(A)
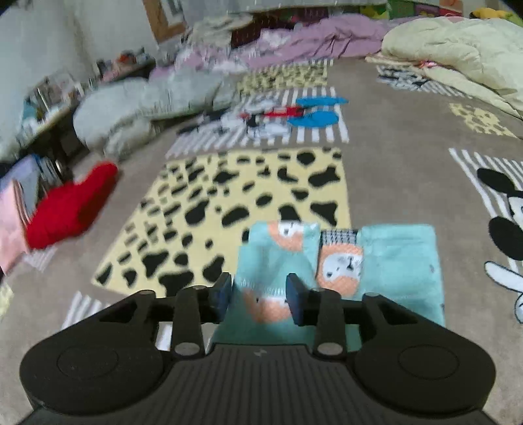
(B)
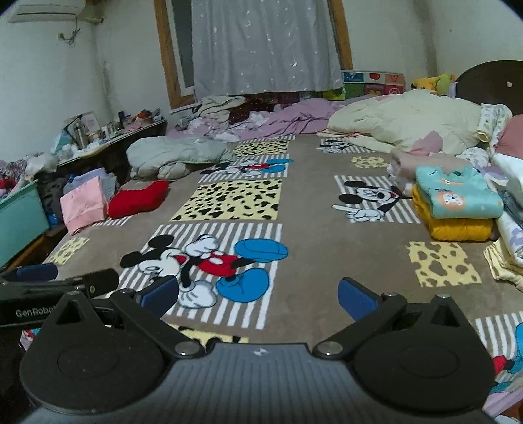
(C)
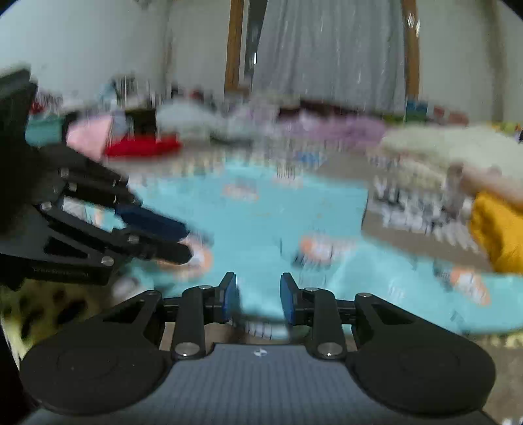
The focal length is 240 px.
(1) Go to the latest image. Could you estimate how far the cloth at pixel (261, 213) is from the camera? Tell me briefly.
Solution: I'd estimate 32.8 cm.
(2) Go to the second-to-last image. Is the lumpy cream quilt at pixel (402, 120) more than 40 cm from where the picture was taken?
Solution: Yes.
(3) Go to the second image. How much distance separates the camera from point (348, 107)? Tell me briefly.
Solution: It's roughly 115.8 cm from the lens.
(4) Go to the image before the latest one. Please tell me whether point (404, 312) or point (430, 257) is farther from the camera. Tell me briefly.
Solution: The farther one is point (430, 257).
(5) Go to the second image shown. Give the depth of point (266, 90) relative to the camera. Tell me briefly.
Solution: It's about 165.0 cm away.
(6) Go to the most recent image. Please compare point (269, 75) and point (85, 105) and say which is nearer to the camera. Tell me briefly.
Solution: I'd say point (85, 105).
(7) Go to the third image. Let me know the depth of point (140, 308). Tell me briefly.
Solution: That's 7.7 cm.
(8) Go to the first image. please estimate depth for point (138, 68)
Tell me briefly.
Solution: Its depth is about 122.7 cm.
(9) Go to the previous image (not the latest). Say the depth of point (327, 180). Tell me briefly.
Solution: Maybe 74.3 cm.
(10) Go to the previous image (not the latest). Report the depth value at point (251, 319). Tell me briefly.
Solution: Looks like 34.7 cm.
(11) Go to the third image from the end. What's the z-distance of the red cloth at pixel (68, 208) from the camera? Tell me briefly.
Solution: The red cloth at pixel (68, 208) sits about 33.3 cm away.
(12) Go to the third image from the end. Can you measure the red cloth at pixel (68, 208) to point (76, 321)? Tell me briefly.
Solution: My estimate is 21.9 cm.
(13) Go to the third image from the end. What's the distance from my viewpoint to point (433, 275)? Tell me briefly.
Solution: Close to 14.9 cm.
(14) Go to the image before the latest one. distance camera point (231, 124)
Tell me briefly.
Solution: Point (231, 124) sits about 150.1 cm away.
